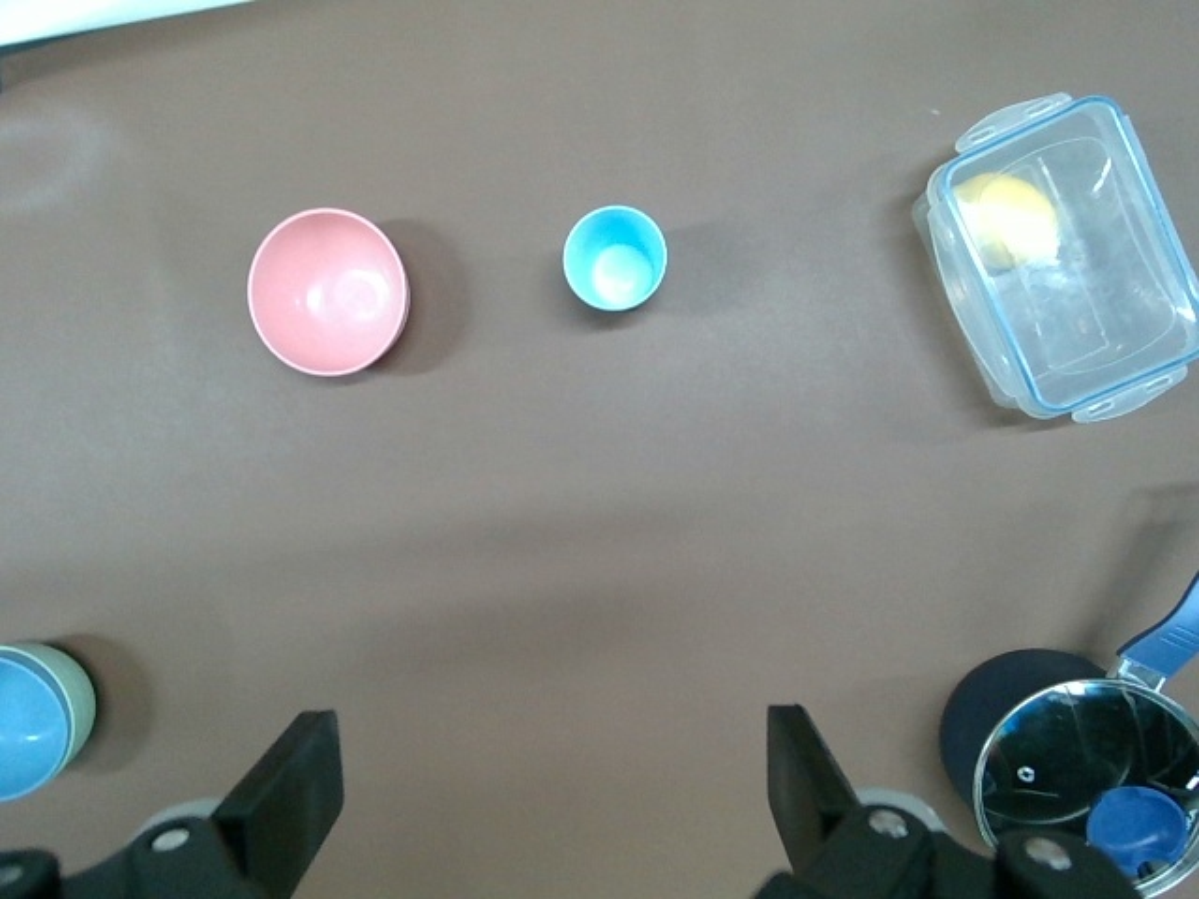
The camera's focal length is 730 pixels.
Determine which object is narrower in real life: the blue bowl seen at (x=613, y=253) or the pink bowl seen at (x=326, y=289).
the blue bowl

The pink bowl seen at (x=326, y=289) is fixed in place; which horizontal direction should the blue bowl seen at (x=613, y=253) be shifted to reach it?
left

